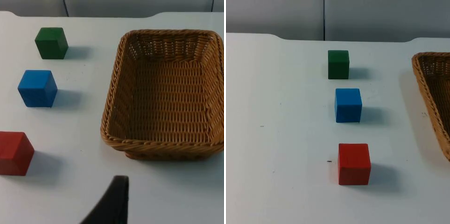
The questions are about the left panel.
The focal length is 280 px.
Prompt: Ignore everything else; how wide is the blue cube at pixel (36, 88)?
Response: Edge to edge, the blue cube at pixel (36, 88) spans 7.5 centimeters.

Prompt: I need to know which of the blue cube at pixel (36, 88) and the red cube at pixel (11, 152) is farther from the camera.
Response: Of the blue cube at pixel (36, 88) and the red cube at pixel (11, 152), the one farther from the camera is the blue cube.

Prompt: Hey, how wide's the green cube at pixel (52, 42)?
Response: From the image, the width of the green cube at pixel (52, 42) is estimated at 7.1 centimeters.

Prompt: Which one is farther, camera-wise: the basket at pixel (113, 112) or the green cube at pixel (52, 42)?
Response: Seen from the camera, of the basket at pixel (113, 112) and the green cube at pixel (52, 42) the further one is the green cube.

